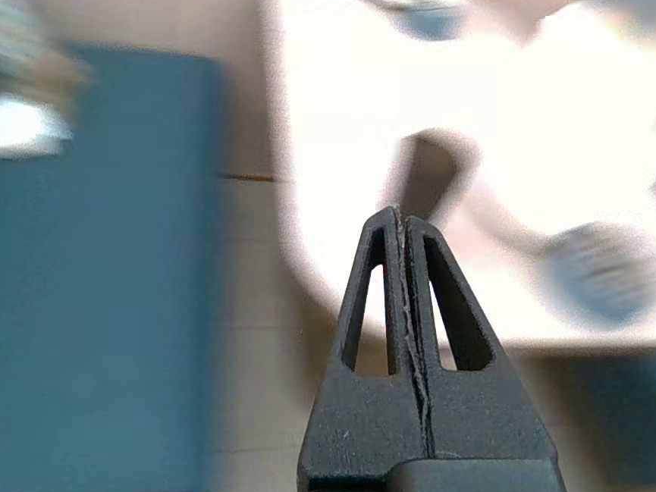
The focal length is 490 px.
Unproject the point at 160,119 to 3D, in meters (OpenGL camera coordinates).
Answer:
(-0.414, 0.314, -1.244)

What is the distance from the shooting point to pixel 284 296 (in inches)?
56.34

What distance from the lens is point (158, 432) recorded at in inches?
27.50

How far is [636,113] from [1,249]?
3.219 feet

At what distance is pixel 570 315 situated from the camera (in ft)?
1.87

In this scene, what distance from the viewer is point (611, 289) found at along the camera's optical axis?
54.7 centimetres

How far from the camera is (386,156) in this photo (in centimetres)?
74.9

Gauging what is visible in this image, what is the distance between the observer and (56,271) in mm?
865

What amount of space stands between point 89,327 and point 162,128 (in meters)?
0.59

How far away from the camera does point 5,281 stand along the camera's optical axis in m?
0.83

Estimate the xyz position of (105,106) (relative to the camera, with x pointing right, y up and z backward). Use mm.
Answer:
(-547, 344, -1243)

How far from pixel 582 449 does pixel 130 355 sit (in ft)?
3.48

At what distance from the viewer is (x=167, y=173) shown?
1100mm

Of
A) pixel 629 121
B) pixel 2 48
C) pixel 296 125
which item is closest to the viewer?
pixel 629 121

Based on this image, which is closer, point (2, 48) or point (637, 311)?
point (637, 311)

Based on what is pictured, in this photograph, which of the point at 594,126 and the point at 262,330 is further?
the point at 262,330

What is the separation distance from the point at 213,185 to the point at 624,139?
0.81 m

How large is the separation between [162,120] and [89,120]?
6.41 inches

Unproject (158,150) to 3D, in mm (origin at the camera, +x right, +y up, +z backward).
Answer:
(-388, 219, -1153)

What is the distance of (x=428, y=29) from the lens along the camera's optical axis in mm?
1132

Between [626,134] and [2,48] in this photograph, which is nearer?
[626,134]

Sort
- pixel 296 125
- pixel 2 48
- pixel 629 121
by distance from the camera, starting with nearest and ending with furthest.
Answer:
pixel 629 121 < pixel 296 125 < pixel 2 48

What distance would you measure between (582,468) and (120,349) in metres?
1.07
